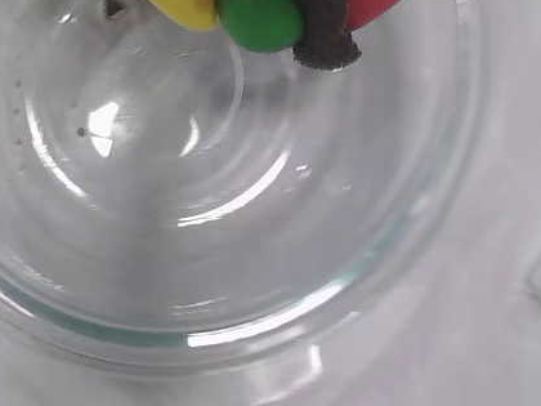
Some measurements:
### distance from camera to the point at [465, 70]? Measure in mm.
The point at [465, 70] appears at a camera distance of 140 mm.

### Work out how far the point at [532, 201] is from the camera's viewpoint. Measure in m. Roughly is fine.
In camera coordinates, the point at [532, 201] has a depth of 0.14 m.

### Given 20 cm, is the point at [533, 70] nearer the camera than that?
Yep

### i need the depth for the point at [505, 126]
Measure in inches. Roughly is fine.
The range from the camera to the point at [505, 126] is 6 in.

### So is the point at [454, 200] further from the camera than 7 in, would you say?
Nope

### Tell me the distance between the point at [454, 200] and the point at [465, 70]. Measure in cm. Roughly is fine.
The point at [465, 70] lies at a distance from the point at [454, 200] of about 6 cm.

